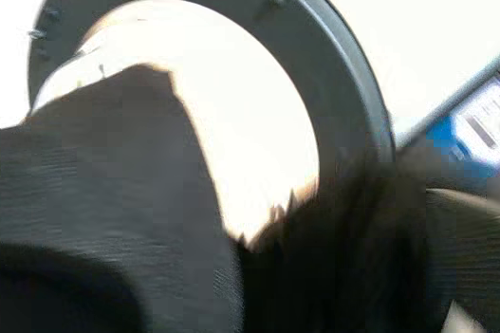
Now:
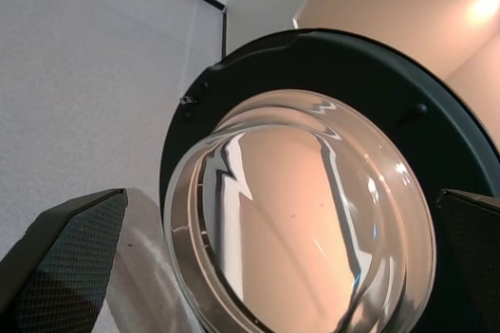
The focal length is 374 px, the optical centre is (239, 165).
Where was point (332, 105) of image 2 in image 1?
[186, 8]
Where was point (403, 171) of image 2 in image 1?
[267, 65]
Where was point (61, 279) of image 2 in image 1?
on the gripper
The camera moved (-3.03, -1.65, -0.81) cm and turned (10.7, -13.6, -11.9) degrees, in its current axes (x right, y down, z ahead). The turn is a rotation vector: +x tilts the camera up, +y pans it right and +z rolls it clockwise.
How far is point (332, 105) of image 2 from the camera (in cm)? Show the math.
In image 1: (186, 8)
Lens distortion: small
Corrected for the turn = (186, 8) rotated by (-10.7, 13.6, 11.9) degrees = (300, 86)
Parallax in x = 300 - 332 = -32 px
Pixels from centre = 300 - 239 = 61 px
Depth = (focal length * move right - pixels from centre * move ahead) / parallax = (374 * (-3.03) - 61 * (-0.81)) / (-32) = (-1133.22 - (-49.41)) / (-32) = -1083.81 / (-32) = 33.9 cm
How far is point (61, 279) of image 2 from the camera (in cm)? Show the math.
In image 1: it moves with the camera, so can't triangulate
Depth: about 7.8 cm
